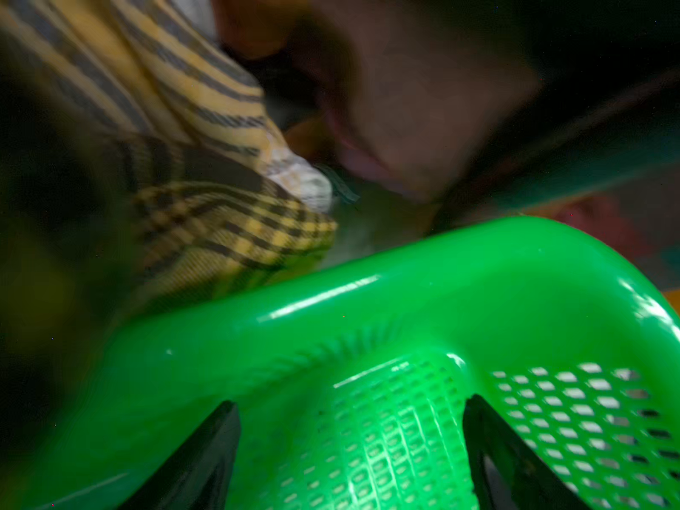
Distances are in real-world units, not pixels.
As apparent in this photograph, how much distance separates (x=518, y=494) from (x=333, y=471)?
120 millimetres

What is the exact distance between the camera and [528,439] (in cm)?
17.7

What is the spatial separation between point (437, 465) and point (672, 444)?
0.105m

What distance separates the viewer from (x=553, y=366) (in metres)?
0.153

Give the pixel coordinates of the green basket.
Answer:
(426, 287)

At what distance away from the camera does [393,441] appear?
0.168 metres

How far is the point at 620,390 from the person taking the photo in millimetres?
132

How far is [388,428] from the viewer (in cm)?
16.9

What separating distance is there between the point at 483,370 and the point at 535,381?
0.095ft

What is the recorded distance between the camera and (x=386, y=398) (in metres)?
0.174

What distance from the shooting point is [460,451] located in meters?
0.172

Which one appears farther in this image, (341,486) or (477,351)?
(477,351)

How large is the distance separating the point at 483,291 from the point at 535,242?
31 millimetres

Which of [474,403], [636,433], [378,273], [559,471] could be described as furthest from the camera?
[559,471]

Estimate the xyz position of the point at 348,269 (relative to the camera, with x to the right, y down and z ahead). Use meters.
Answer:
(0.003, 0.005, 0.111)

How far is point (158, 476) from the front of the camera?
0.222 feet

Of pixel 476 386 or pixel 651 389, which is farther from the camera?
pixel 476 386

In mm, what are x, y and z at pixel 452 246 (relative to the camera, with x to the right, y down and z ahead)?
(48, -3, 121)
